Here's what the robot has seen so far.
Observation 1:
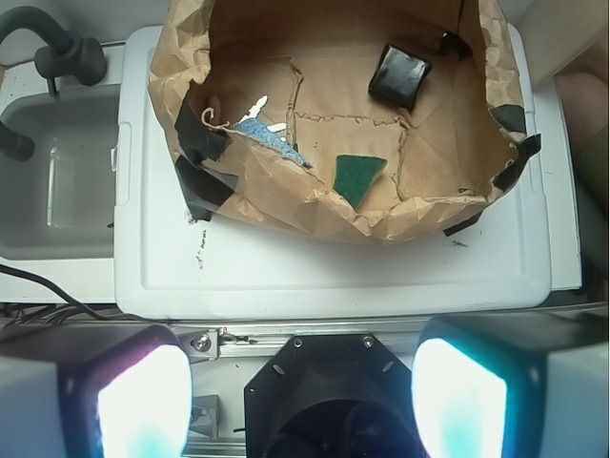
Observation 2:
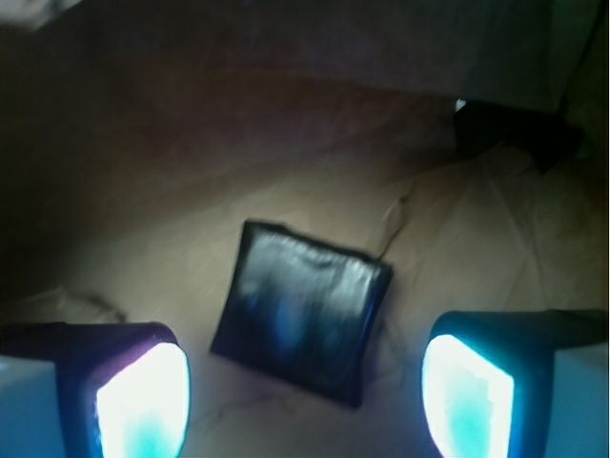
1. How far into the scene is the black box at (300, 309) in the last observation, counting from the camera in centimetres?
8.8
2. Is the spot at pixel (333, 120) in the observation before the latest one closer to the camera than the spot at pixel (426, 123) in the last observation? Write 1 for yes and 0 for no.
0
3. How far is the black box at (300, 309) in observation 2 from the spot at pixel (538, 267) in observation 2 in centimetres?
7.9
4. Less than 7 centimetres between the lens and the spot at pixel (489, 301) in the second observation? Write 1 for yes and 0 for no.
0
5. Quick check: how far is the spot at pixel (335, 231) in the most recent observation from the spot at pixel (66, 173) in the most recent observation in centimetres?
9.7
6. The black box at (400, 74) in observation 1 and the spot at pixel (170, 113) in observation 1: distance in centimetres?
20.5
